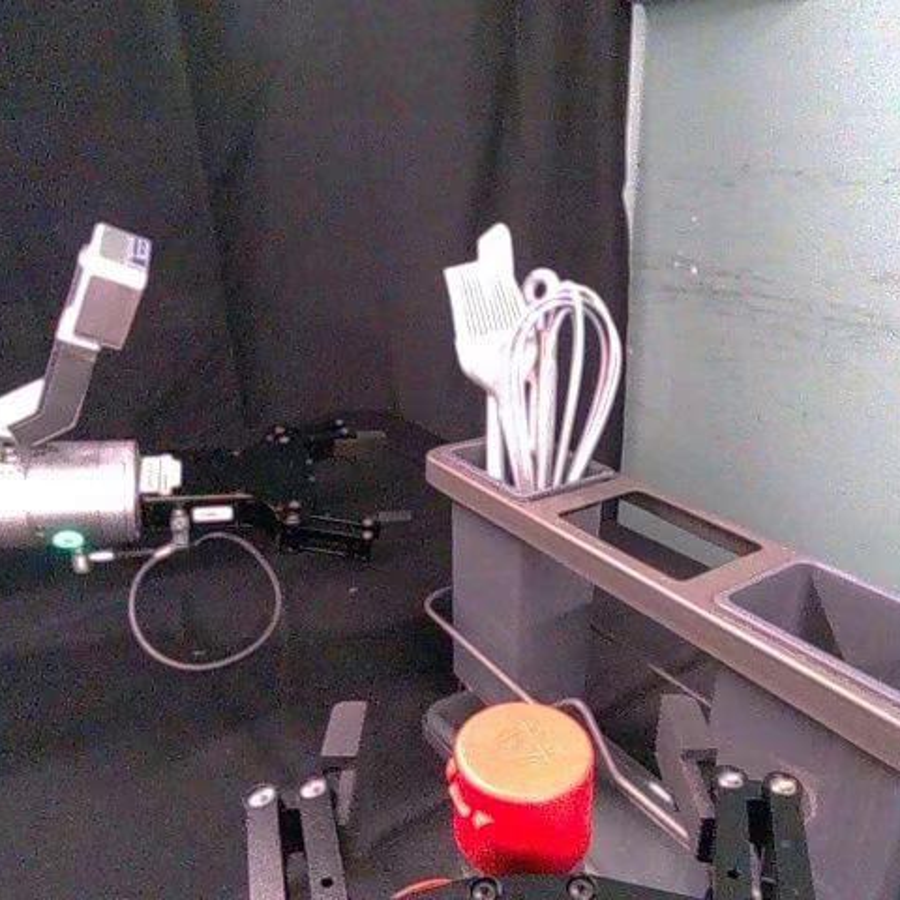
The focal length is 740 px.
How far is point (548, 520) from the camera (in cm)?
27.7
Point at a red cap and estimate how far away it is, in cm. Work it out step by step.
Pixel: (524, 795)
Edges: (449, 789), (595, 789)
Apparent span = 595 − 449 = 146 px
Actual span ≈ 3.0 cm
Distance = focal length × actual span ÷ apparent span = 740 × 3.0 ÷ 146 = 15.2 cm
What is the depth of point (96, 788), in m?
0.365
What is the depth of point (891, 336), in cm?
71.3
